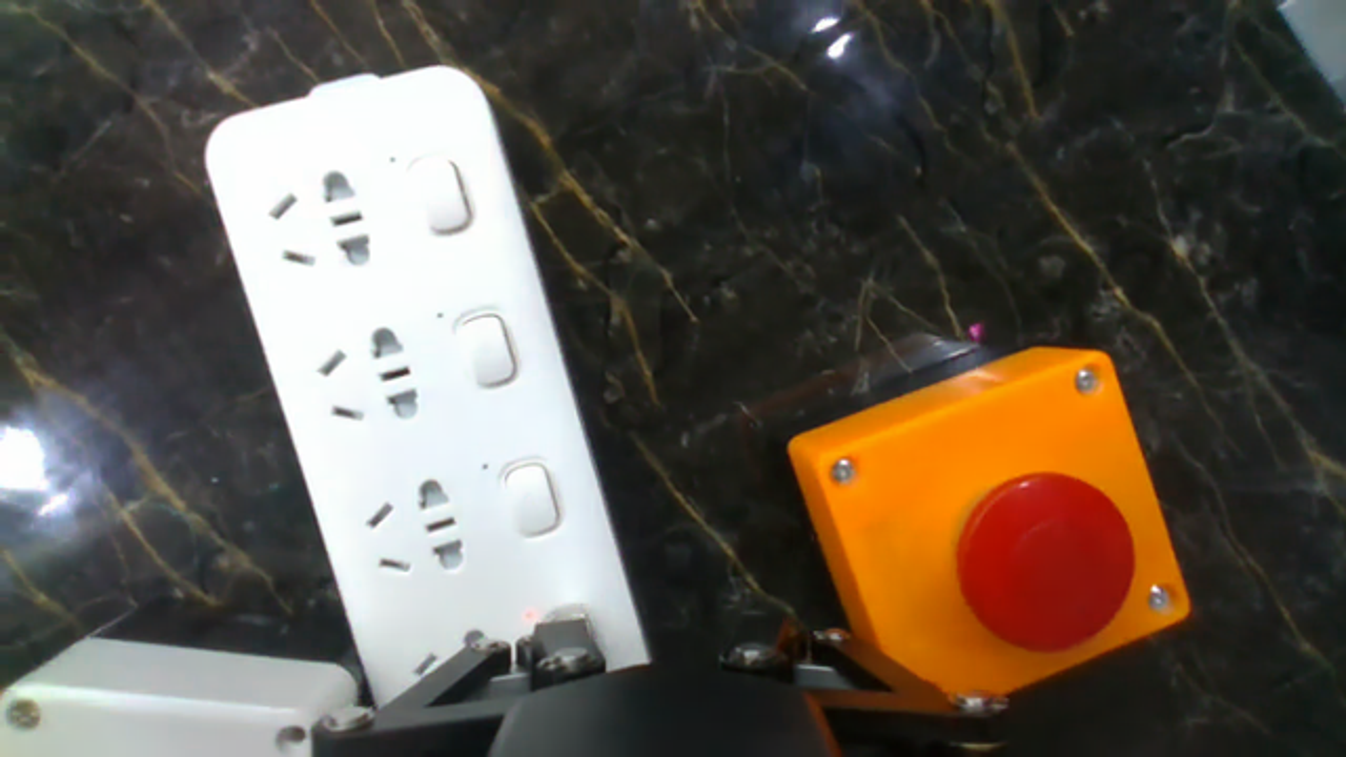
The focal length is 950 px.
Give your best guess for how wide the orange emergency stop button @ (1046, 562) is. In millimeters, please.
39 millimeters.
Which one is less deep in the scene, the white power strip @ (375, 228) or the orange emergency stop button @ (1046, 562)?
The orange emergency stop button.
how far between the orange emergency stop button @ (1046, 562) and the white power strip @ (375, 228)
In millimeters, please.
184 millimeters.
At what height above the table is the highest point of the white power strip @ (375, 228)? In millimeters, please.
29 millimeters.
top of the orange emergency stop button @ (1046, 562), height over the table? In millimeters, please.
87 millimeters.
